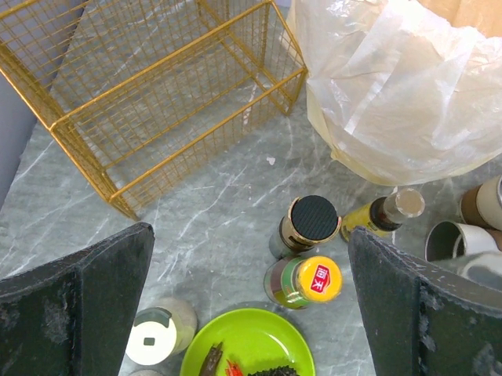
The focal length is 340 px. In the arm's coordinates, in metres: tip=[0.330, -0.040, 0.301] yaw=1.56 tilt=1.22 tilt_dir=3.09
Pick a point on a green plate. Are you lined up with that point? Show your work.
Green plate: pixel (264, 344)
Going straight down, the gripper lands at: (231, 279)
Error right in the image ≈ 0.043 m
Error up in the image ≈ -0.075 m
Image right, in the arm's axes = (cos(yaw), sin(yaw)) = (cos(1.56), sin(1.56)) = (0.011, 1.000)
Image up, in the arm's axes = (-sin(yaw), cos(yaw)) = (-1.000, 0.011)
Move = error right · image right + error up · image up = 0.043 · (0.011, 1.000) + (-0.075) · (-1.000, 0.011) = (0.075, 0.042) m
Goal = tip + move = (0.330, -0.040) + (0.075, 0.042) = (0.405, 0.002) m
Length of the move = √(0.075² + 0.042²) = 0.086 m
Lined up (within 0.02 m)? 0.086 ≥ 0.02, so no
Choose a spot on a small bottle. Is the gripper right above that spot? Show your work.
Small bottle: pixel (382, 215)
Going straight down, the gripper lands at: (231, 279)
Error right in the image ≈ 0.145 m
Error up in the image ≈ 0.056 m
Image right, in the arm's axes = (cos(yaw), sin(yaw)) = (cos(1.56), sin(1.56)) = (0.011, 1.000)
Image up, in the arm's axes = (-sin(yaw), cos(yaw)) = (-1.000, 0.011)
Move = error right · image right + error up · image up = 0.145 · (0.011, 1.000) + 0.056 · (-1.000, 0.011) = (-0.054, 0.146) m
Goal = tip + move = (0.330, -0.040) + (-0.054, 0.146) = (0.276, 0.106) m
Length of the move = √((-0.054)² + 0.146²) = 0.156 m
Lined up (within 0.02 m)? 0.156 ≥ 0.02, so no
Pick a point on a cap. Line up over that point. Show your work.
Cap: pixel (320, 274)
Going straight down, the gripper lands at: (231, 279)
Error right in the image ≈ 0.059 m
Error up in the image ≈ -0.010 m
Image right, in the arm's axes = (cos(yaw), sin(yaw)) = (cos(1.56), sin(1.56)) = (0.011, 1.000)
Image up, in the arm's axes = (-sin(yaw), cos(yaw)) = (-1.000, 0.011)
Move = error right · image right + error up · image up = 0.059 · (0.011, 1.000) + (-0.010) · (-1.000, 0.011) = (0.011, 0.059) m
Goal = tip + move = (0.330, -0.040) + (0.011, 0.059) = (0.341, 0.019) m
Length of the move = √(0.011² + 0.059²) = 0.060 m
Already lined up (within 0.02 m)? 0.060 ≥ 0.02, so no
